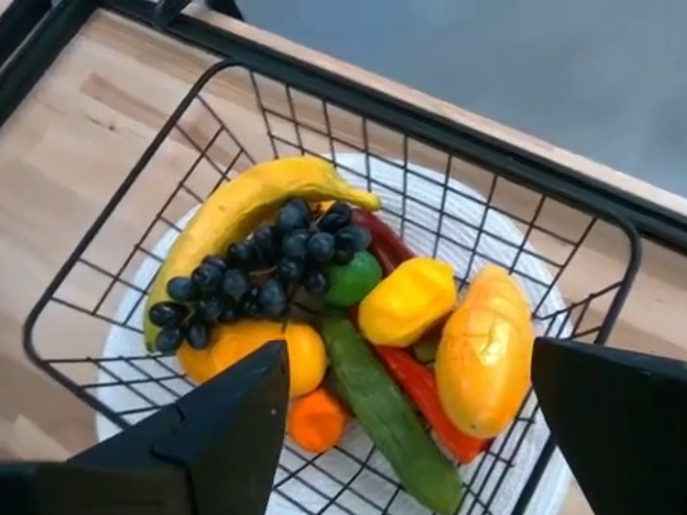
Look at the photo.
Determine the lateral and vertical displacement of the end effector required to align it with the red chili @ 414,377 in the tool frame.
In the end effector's frame, pointing the fingers straight at the red chili @ 414,377 calls for a shift of 0.019 metres to the right and 0.127 metres down.
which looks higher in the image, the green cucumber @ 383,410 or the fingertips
In the image, the fingertips appear higher than the green cucumber @ 383,410.
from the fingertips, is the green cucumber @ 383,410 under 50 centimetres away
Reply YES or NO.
YES
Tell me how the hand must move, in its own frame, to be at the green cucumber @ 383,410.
Shift 0.002 metres to the left, 0.143 metres down and 0.176 metres forward.
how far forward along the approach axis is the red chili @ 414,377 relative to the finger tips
The red chili @ 414,377 is 0.192 metres ahead.
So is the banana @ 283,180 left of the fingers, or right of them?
It's left for the banana @ 283,180.
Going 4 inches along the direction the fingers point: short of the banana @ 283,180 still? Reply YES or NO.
YES
